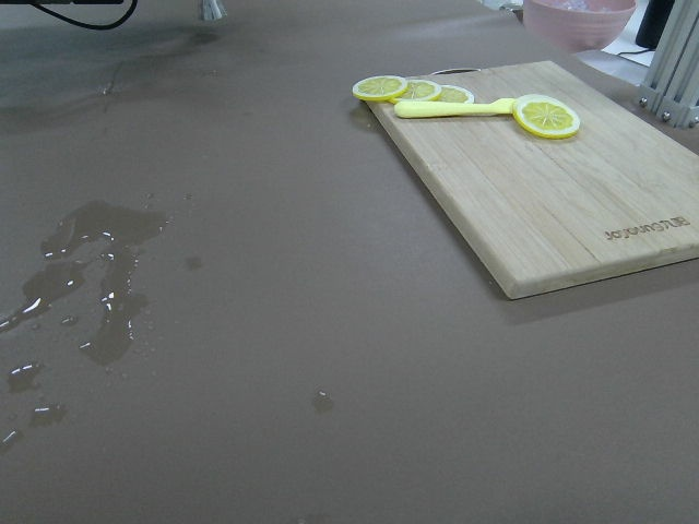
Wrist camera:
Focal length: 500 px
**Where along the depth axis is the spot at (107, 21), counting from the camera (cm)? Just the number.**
76.5

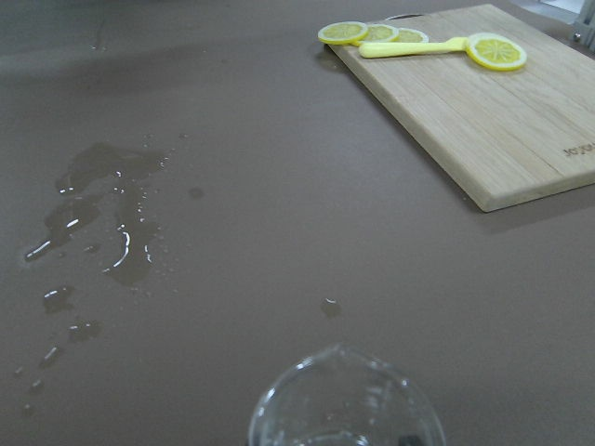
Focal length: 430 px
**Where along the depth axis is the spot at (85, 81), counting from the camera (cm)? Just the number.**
47.2

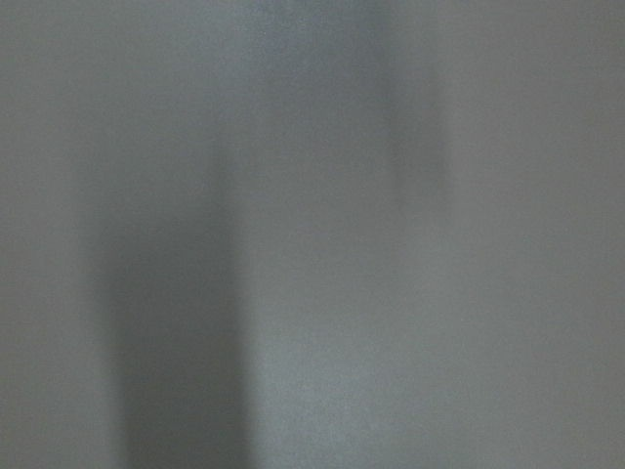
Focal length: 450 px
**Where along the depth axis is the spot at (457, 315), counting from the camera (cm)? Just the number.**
32.3

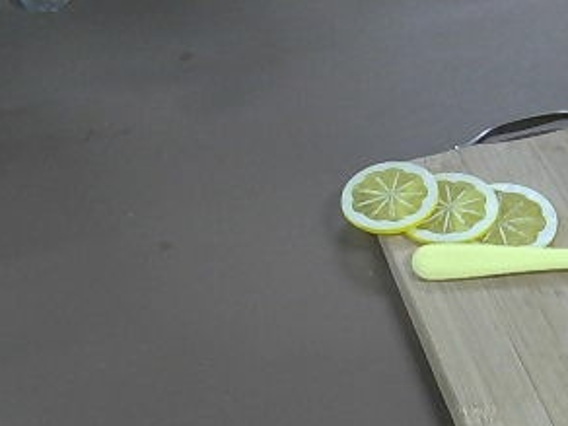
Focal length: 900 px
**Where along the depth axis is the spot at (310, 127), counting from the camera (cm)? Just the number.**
62.6

